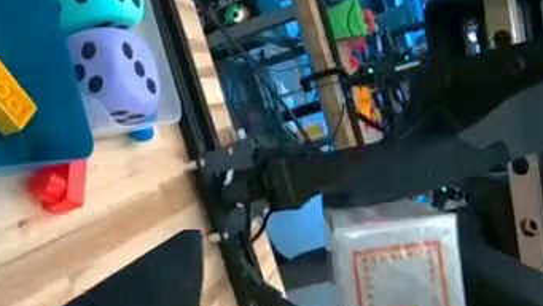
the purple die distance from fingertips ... 41.4 centimetres
